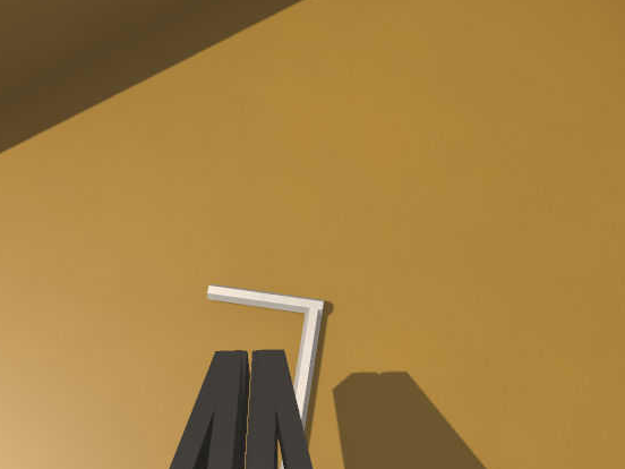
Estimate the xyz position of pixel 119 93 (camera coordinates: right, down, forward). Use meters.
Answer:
(-0.052, -0.038, 0.173)

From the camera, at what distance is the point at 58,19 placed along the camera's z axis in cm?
16.1

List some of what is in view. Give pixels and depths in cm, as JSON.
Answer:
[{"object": "bin", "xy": [306, 152], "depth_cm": 16.5}, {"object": "hex key", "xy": [306, 342], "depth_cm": 14.1}]

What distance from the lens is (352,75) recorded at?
174 mm

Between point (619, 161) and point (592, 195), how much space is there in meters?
0.012

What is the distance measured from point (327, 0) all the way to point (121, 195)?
8.1 centimetres

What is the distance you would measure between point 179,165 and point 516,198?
84 mm

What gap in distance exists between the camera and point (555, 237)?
0.506 ft

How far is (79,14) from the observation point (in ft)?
0.536

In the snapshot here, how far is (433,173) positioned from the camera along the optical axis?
0.162 meters

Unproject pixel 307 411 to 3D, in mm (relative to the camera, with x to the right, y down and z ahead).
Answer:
(-1, 38, 138)

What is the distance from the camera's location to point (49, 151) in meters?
0.166

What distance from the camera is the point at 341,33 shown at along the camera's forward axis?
18.0cm

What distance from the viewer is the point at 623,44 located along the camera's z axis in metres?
0.177

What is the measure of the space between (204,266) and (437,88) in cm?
7.7
